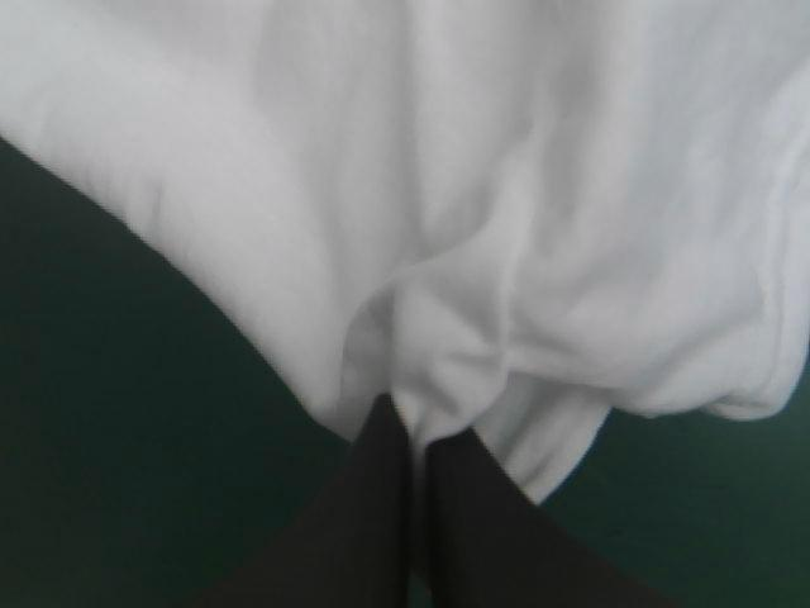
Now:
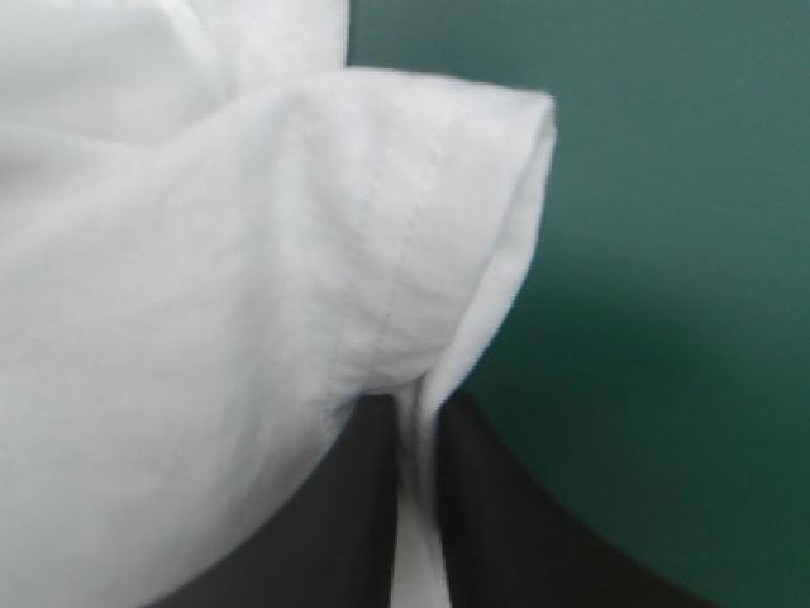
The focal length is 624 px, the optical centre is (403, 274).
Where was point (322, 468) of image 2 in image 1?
on the gripper
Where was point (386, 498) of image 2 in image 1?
on the gripper
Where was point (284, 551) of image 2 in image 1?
on the gripper
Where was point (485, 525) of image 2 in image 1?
on the gripper
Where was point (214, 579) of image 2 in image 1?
on the gripper
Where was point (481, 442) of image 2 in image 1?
on the gripper
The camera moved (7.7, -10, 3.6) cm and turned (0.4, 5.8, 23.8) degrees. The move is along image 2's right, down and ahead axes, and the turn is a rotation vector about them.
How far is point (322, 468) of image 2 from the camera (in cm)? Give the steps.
Match in image 1: it moves with the camera, so can't triangulate
Depth: about 9.0 cm
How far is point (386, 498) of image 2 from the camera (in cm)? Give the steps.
Match in image 1: it moves with the camera, so can't triangulate
Depth: about 9.9 cm
